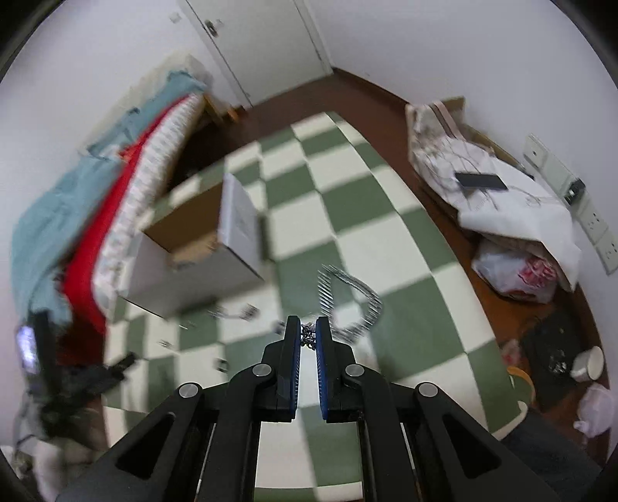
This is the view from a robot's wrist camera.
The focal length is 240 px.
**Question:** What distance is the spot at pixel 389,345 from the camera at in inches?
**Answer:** about 7.3 inches

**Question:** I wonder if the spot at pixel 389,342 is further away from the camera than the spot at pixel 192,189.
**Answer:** no

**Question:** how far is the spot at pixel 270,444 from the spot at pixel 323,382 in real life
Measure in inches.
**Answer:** about 6.2 inches

